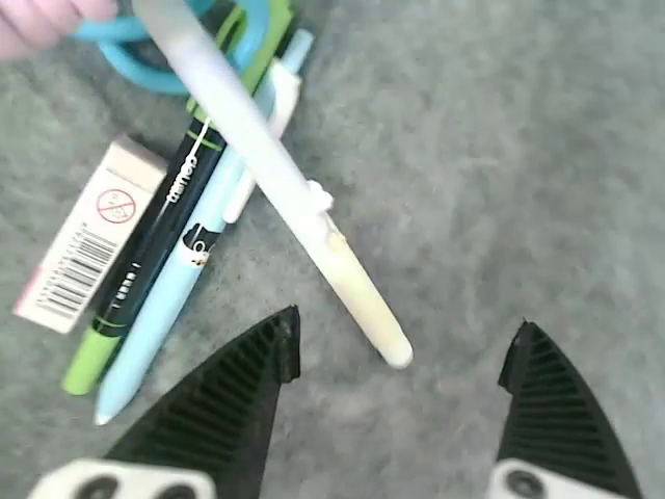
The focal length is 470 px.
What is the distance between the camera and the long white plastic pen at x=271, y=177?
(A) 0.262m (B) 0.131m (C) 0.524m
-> B
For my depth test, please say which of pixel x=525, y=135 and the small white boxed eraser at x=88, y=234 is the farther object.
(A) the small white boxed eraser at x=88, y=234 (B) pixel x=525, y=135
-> B
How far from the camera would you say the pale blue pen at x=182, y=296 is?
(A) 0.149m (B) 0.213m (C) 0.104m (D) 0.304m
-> A
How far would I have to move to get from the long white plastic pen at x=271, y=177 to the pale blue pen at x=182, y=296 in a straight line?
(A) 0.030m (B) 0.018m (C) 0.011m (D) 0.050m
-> D
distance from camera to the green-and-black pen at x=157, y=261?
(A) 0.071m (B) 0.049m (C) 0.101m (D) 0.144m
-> D
